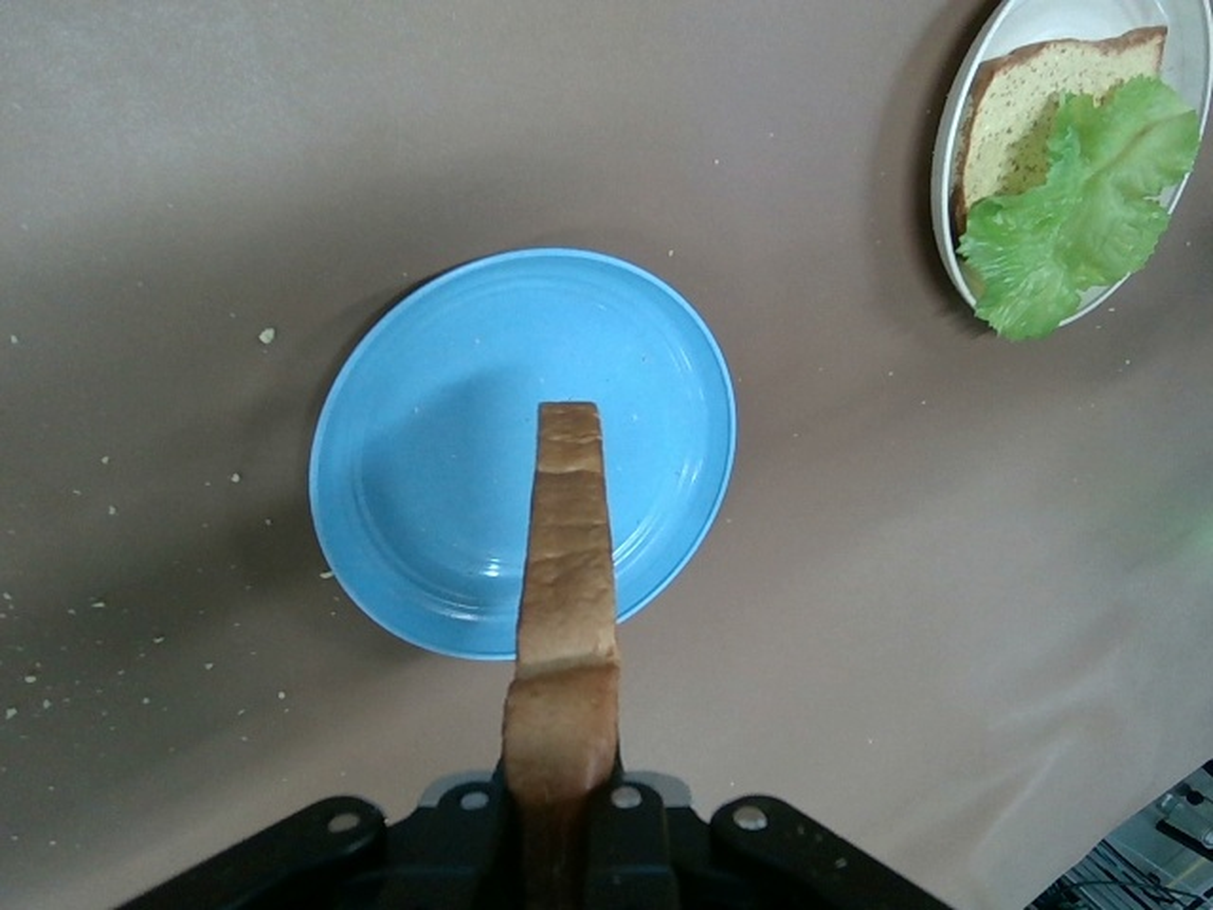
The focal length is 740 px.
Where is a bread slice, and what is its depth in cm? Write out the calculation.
Pixel: (561, 702)
Edge pixels: (518, 655), (616, 658)
Span in the image = √((616 - 518)² + (658 - 655)²) = 98 px
Actual span ≈ 1.8 cm
Distance = focal length × actual span / span in the image = 740 × 1.8 / 98 = 13.6 cm
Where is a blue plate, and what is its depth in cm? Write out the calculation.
Pixel: (423, 450)
Edge pixels: (316, 518), (728, 381)
Span in the image = √((728 - 316)² + (518 - 381)²) = 434 px
Actual span ≈ 19.6 cm
Distance = focal length × actual span / span in the image = 740 × 19.6 / 434 = 33.4 cm
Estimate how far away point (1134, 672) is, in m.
0.709
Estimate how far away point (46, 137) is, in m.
0.236
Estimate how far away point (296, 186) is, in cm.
26.9
